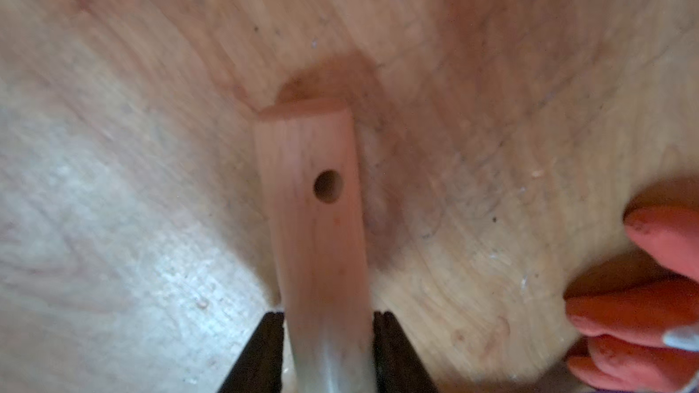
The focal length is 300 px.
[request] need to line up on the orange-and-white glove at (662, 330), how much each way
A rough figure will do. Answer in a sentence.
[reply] Before approaching the orange-and-white glove, the arm must first move 13 cm right and 2 cm down.
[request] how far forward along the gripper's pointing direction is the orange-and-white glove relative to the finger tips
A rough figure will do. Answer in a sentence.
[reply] In the pointing direction, the distance still to close between the jaws and the orange-and-white glove is 1 cm.
